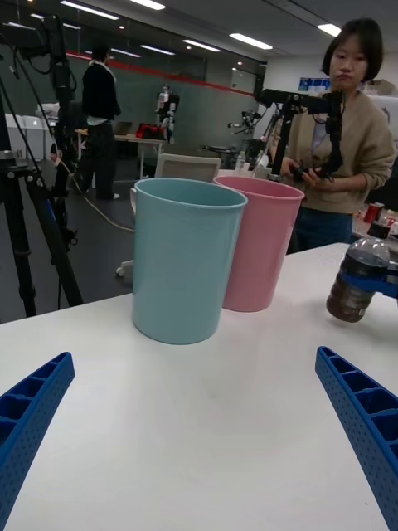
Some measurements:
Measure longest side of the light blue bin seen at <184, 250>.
I'd say 24.9 centimetres.
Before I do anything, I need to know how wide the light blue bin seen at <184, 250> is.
I'd put it at 13.0 centimetres.
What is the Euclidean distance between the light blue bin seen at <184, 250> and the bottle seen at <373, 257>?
My estimate is 31.9 centimetres.
